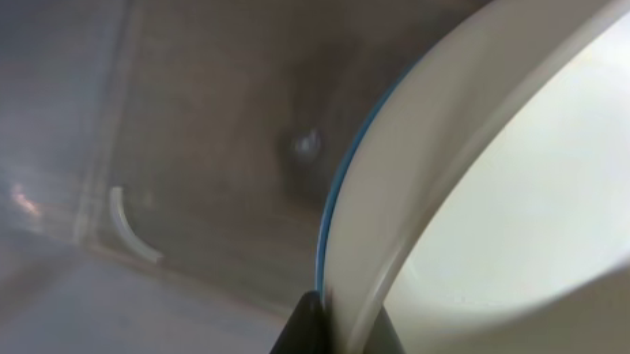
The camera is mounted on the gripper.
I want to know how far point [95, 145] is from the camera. 20.1 cm
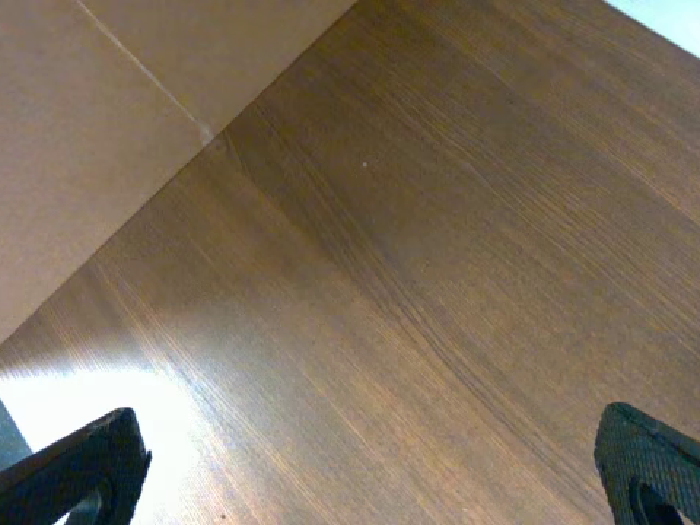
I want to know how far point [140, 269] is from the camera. 56.4 cm
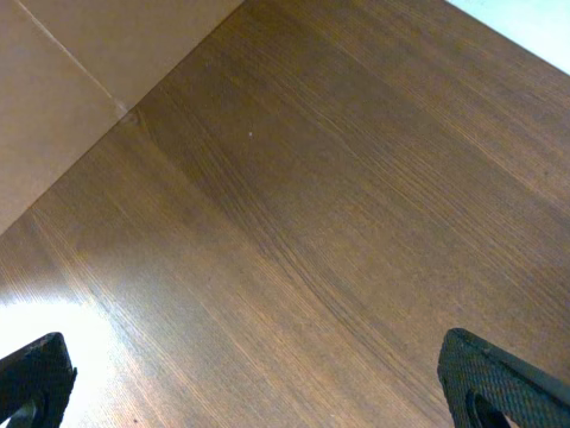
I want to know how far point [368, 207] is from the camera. 48.6 cm
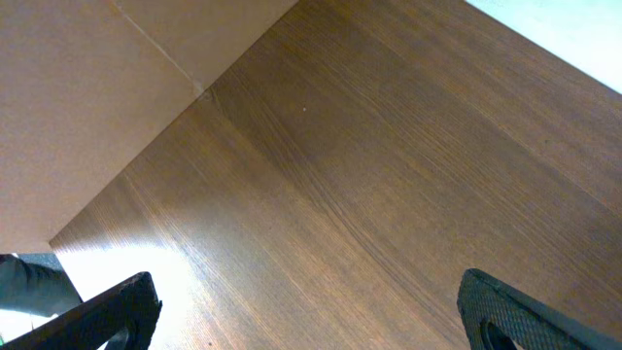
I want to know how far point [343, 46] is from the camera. 54.8 cm
